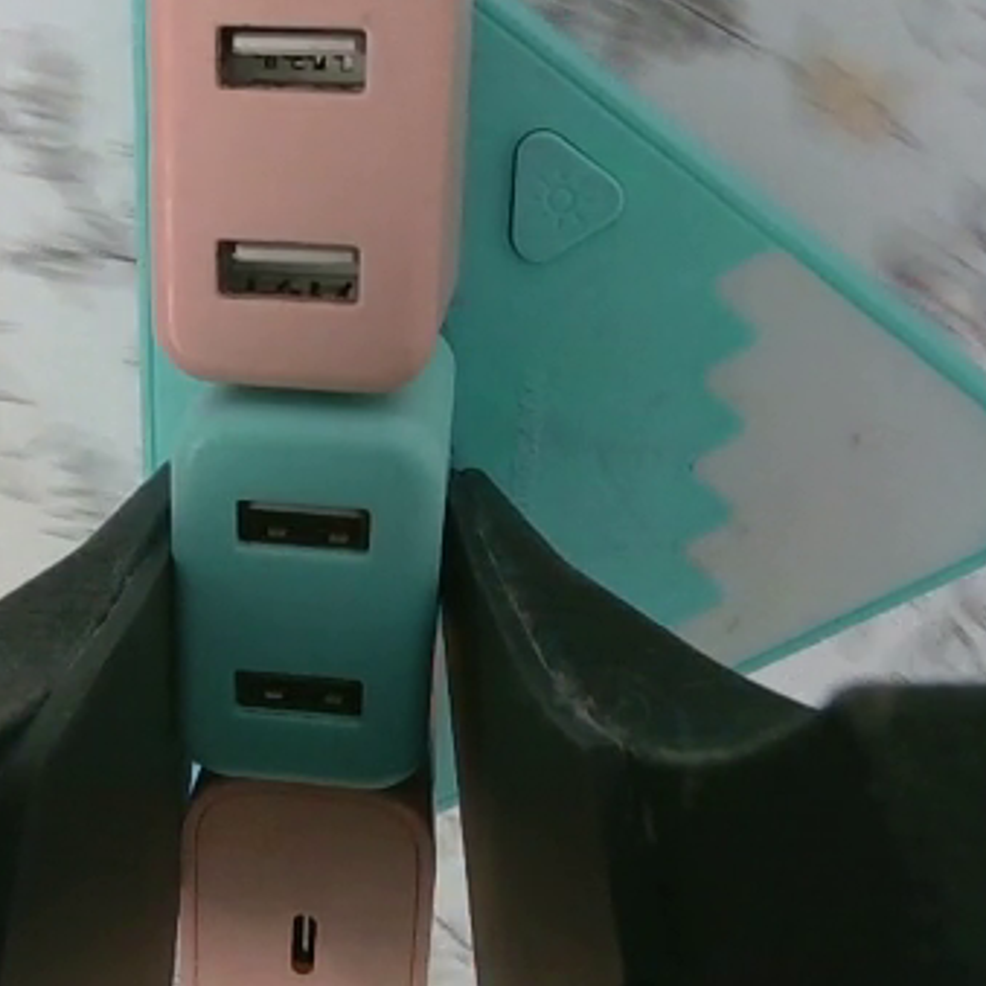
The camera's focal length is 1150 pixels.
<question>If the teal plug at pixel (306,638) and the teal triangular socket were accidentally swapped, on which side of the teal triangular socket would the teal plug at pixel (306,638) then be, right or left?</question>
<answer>right</answer>
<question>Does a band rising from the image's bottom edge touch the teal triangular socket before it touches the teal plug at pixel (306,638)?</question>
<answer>no</answer>
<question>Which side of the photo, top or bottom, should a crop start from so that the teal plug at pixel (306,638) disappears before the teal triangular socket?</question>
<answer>bottom</answer>
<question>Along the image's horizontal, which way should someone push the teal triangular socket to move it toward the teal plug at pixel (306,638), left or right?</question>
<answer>left</answer>
